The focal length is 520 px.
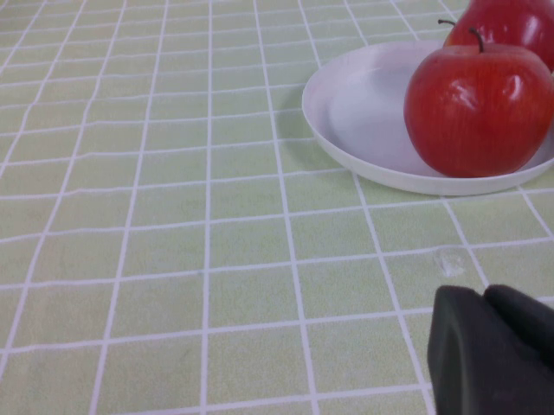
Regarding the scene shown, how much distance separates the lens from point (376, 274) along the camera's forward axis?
0.279m

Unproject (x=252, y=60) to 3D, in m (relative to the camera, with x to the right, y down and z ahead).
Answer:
(-0.019, -0.139, 0.473)

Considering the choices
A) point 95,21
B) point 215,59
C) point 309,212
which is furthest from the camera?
point 95,21

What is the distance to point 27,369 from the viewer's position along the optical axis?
9.78 inches

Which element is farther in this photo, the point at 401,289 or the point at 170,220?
the point at 170,220

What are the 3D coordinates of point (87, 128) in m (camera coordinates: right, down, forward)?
(-0.143, -0.066, 0.404)

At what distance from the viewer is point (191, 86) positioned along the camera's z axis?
445 mm

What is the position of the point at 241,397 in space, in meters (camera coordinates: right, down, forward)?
(-0.014, 0.081, 0.231)

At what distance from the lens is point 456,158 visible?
11.89 inches

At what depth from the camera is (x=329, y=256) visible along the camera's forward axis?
290 mm

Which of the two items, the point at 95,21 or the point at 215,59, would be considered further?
the point at 95,21

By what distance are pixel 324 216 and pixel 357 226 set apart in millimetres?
21

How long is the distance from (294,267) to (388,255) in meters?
0.052

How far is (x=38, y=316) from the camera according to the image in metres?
0.271

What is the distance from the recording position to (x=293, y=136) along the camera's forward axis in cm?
38.0

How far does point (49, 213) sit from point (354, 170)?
0.194 meters

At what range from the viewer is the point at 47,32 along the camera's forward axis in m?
0.548

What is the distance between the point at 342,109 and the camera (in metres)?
0.400

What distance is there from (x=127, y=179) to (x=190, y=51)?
19.4cm

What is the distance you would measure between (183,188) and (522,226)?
0.207 m

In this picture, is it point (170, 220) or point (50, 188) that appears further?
point (50, 188)

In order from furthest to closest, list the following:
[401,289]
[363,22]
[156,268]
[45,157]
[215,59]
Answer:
[363,22], [215,59], [45,157], [156,268], [401,289]

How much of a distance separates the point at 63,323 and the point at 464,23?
1.040 feet
